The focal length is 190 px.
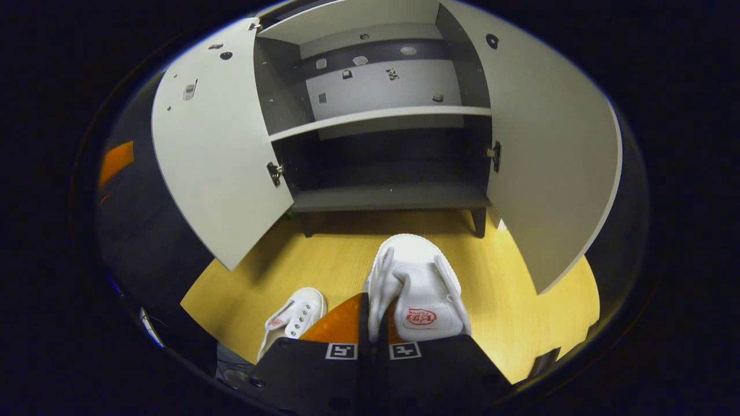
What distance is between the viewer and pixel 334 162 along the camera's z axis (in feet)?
2.21

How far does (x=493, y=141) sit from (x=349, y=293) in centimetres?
42.3

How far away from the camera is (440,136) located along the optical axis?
0.55 m

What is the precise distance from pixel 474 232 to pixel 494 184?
0.593 ft

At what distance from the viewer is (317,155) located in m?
0.59

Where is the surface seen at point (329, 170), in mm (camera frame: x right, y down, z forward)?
(-146, -169, 626)

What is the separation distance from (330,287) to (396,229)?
0.773ft

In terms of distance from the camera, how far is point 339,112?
1.756 feet

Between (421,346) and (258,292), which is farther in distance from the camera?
(258,292)

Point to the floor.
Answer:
(520, 300)

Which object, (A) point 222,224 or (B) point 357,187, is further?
(B) point 357,187

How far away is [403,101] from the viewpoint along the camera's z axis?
0.48m

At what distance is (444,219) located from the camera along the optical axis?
0.48 metres

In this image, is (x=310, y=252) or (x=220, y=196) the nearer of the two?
(x=220, y=196)

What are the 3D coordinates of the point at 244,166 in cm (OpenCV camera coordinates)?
(-24.4, -10.0, 28.8)

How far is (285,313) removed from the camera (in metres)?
0.25

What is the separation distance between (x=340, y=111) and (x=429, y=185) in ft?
1.34

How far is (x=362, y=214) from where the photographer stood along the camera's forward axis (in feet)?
1.88
